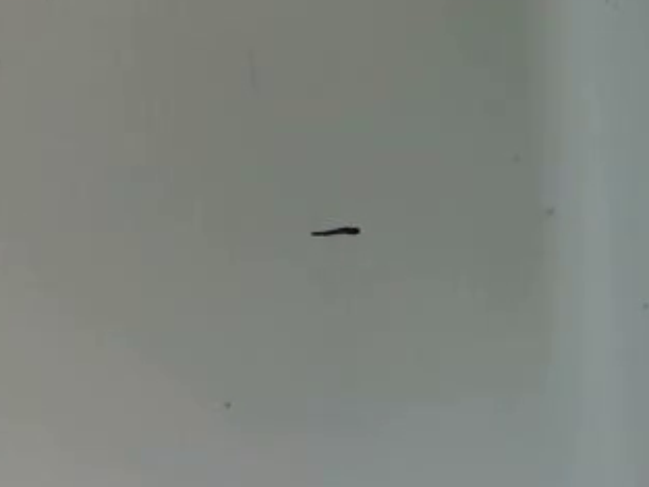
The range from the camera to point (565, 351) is 15 inches.
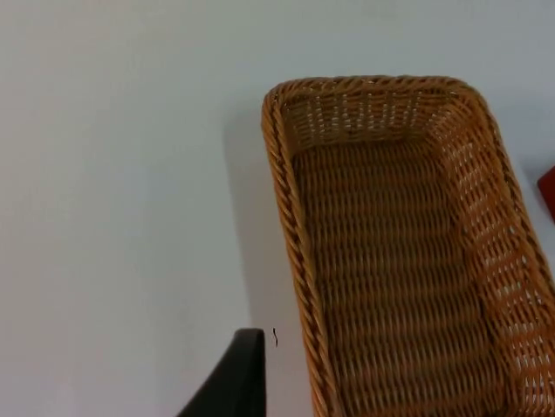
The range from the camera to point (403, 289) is 16 inches.
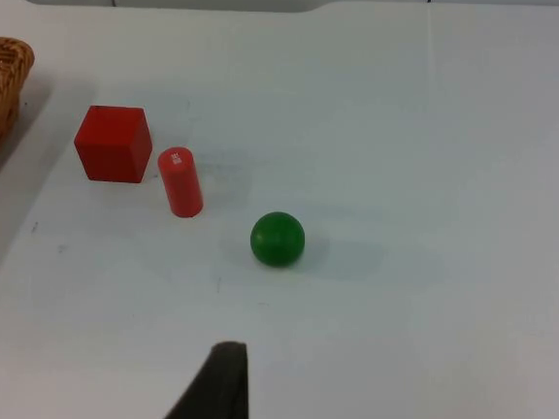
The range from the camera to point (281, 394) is 15 inches.
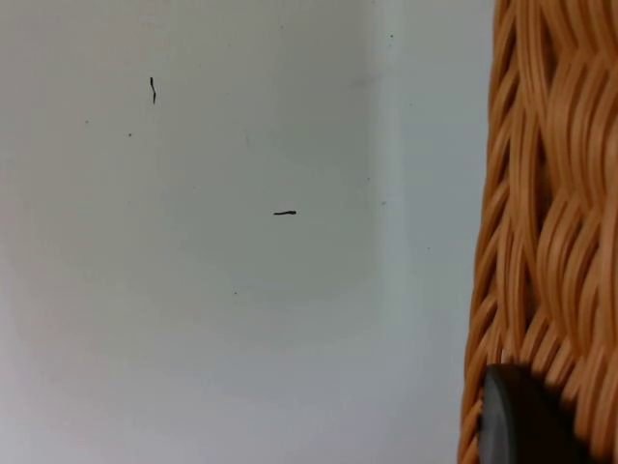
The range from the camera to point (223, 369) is 14 inches.
